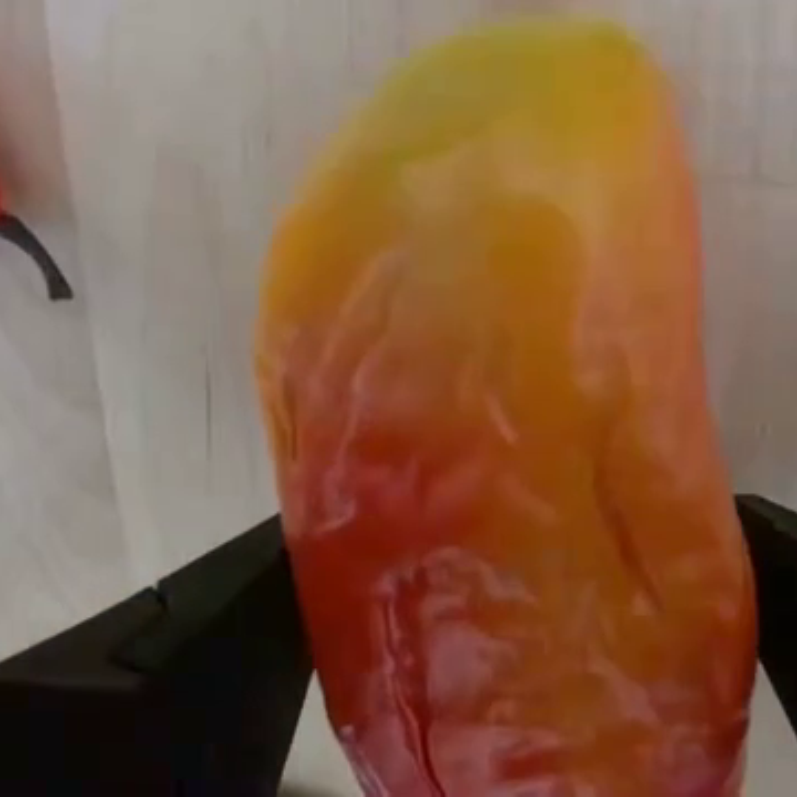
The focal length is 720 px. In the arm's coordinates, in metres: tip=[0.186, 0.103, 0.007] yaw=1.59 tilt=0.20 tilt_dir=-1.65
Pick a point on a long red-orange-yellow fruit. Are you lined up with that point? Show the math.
Long red-orange-yellow fruit: at (499, 421)
Going straight down, the gripper lands at: (524, 525)
Offset right in the image: about 0.000 m
Offset up in the image: about 0.028 m
Image right, in the arm's axes = (cos(yaw), sin(yaw)) = (cos(1.59), sin(1.59)) = (-0.019, 1.000)
Image up, in the arm's axes = (-sin(yaw), cos(yaw)) = (-1.000, -0.019)
Move = offset right * image right + offset up * image up = 0.000 * (-0.019, 1.000) + 0.028 * (-1.000, -0.019) = (-0.028, -0.001) m
Goal = tip + move = (0.186, 0.103) + (-0.028, -0.001) = (0.158, 0.102) m
Distance to move = sqrt((-0.028)^2 + (-0.001)^2) = 0.028 m
Lined up (within 0.02 m)? 0.028 >= 0.02, so no
